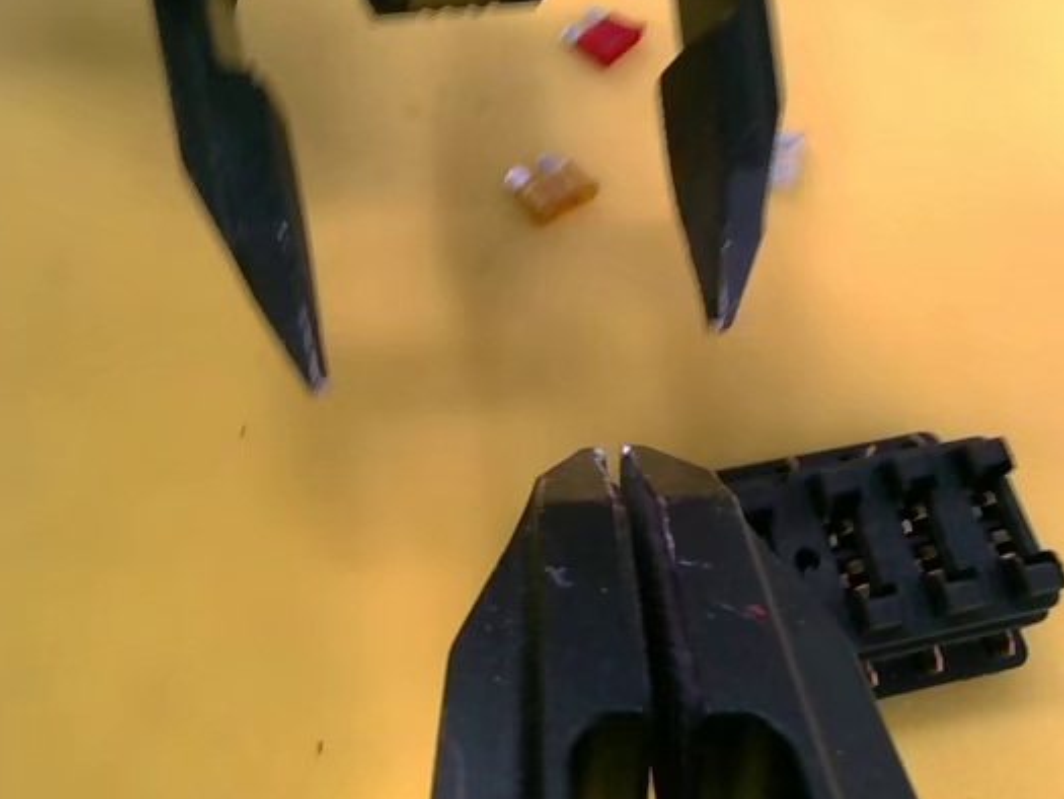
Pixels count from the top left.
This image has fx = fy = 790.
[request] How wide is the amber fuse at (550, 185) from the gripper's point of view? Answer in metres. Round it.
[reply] 0.02 metres
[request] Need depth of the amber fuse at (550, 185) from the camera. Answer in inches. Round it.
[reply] 8 inches
